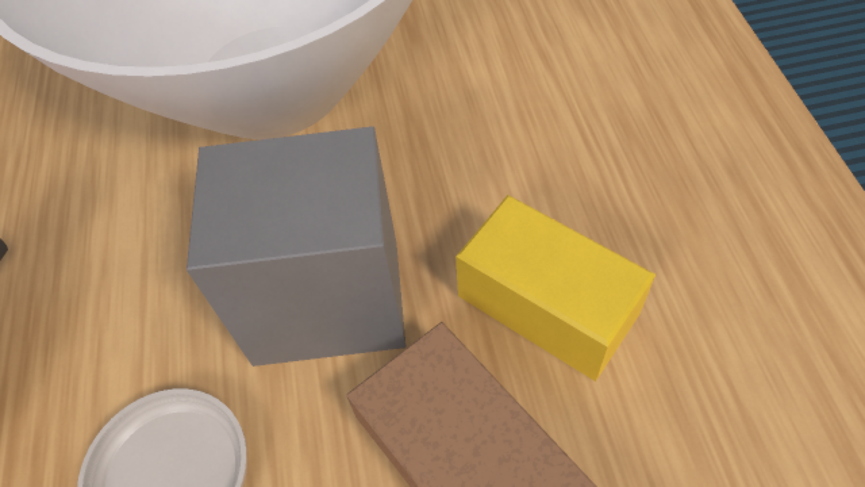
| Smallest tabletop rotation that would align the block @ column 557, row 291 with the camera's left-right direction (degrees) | 37 |
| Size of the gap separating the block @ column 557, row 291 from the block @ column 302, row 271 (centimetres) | 2.2 |
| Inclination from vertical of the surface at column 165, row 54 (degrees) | 35 |
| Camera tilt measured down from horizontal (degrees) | 57 |
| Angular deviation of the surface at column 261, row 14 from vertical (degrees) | 36 |
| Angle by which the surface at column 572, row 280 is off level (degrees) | 0 |
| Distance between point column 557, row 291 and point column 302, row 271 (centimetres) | 8.7 |
